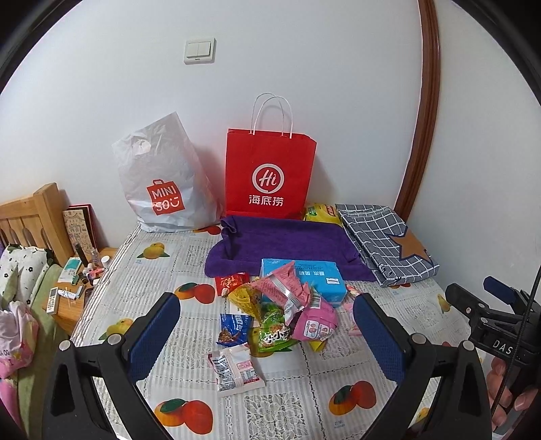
In terms of distance from the camera, by what margin does the spot at <387, 232> exceed the spot at <222, 369> (centimetres)?
=> 36.8 cm
From where this photo was taken, how far away is the spot at <146, 346> (centimetres)?
=> 6.6 cm
What is the distance between the camera and the spot at <233, 270> (centimetres)?
=> 41.9 cm
